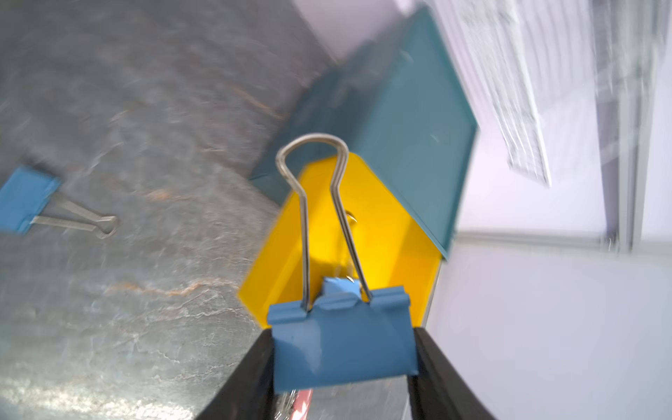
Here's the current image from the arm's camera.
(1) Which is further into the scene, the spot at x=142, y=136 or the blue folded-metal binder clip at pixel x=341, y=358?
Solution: The spot at x=142, y=136.
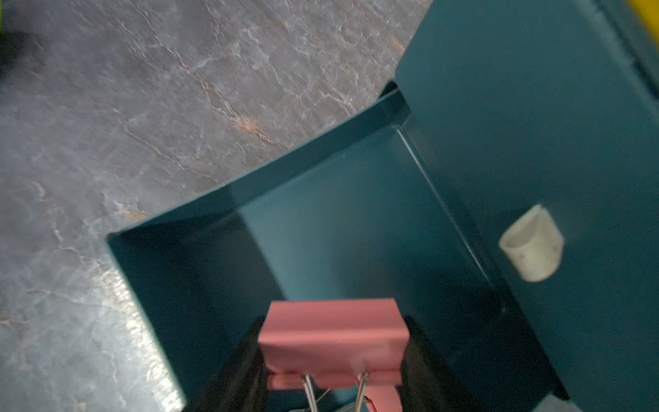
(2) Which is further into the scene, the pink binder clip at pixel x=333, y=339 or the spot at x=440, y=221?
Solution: The spot at x=440, y=221.
